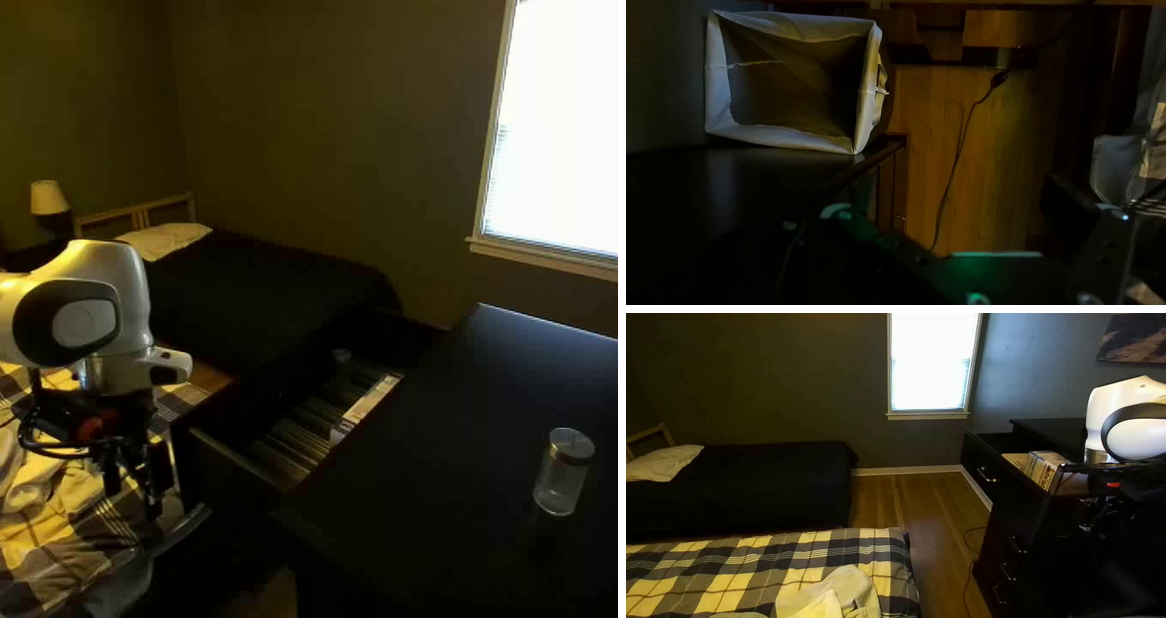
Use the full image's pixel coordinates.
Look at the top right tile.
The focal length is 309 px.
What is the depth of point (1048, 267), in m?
0.09
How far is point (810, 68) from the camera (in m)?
1.12
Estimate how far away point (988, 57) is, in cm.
121.4
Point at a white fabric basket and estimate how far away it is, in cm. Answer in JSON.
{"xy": [865, 97], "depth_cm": 77.0}
